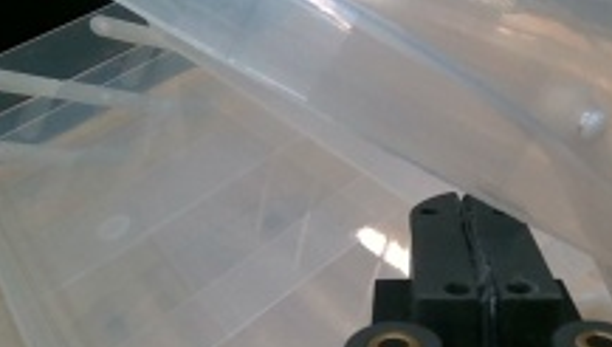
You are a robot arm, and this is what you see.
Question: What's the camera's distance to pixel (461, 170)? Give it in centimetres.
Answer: I'd estimate 9.0 cm.

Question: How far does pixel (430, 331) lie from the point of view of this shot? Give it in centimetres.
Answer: Roughly 7.1 cm.

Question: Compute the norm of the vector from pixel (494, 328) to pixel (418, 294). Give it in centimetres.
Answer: Approximately 1.1 cm.

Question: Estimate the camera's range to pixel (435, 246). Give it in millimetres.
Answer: Somewhere near 91 mm.

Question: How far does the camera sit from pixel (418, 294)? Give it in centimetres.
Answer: Around 7.8 cm.

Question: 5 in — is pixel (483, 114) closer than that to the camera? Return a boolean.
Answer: true

